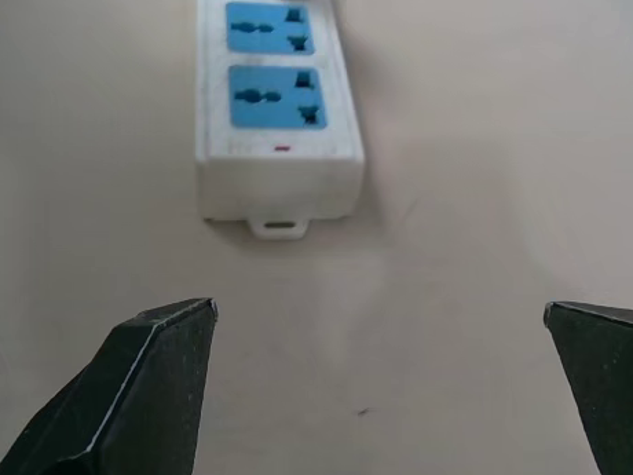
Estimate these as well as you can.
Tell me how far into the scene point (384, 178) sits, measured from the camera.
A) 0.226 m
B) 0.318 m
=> A
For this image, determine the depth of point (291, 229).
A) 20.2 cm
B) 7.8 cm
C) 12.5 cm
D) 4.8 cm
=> A
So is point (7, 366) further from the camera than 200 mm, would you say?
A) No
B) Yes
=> A
